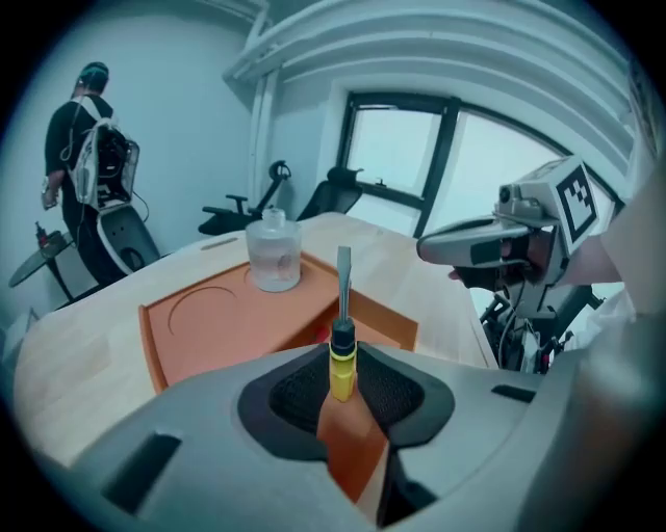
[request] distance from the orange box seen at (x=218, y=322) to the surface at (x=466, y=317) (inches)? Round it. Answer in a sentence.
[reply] The orange box seen at (x=218, y=322) and the surface at (x=466, y=317) sit about 19 inches from each other.
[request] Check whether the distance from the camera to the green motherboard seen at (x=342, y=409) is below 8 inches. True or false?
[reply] This photo doesn't show any green motherboard.
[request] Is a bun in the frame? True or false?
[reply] false
